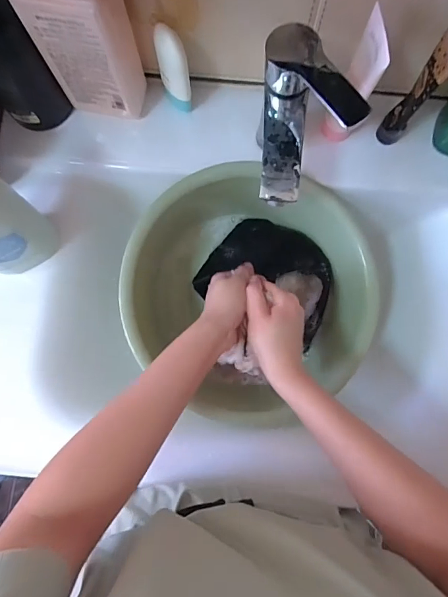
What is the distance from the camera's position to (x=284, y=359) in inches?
15.52

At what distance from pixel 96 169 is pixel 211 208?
16.7 centimetres

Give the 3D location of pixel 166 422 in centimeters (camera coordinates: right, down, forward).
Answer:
(-5.2, 11.0, 35.8)

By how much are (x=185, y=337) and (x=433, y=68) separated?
0.348m

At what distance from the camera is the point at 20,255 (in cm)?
45.4

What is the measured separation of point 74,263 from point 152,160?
169mm

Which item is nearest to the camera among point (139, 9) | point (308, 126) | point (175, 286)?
point (139, 9)

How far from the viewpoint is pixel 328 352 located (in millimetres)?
532

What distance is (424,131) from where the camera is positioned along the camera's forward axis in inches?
20.06

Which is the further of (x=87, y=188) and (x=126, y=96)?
(x=87, y=188)

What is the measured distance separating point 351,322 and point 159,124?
0.359 metres

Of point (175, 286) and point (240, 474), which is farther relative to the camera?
point (175, 286)

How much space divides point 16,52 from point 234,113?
0.817ft

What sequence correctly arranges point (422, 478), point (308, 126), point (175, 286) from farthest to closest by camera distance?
point (175, 286) > point (308, 126) > point (422, 478)

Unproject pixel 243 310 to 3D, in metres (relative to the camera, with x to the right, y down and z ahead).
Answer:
(0.020, 0.012, 0.413)

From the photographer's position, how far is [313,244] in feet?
1.824

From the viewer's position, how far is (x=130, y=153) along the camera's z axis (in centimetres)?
52.9

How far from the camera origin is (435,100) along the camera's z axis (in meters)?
0.509

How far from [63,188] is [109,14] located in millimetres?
209

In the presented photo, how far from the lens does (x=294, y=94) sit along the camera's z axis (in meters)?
0.396

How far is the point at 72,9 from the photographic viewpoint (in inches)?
13.88

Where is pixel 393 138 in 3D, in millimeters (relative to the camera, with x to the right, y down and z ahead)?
(203, -192, 480)
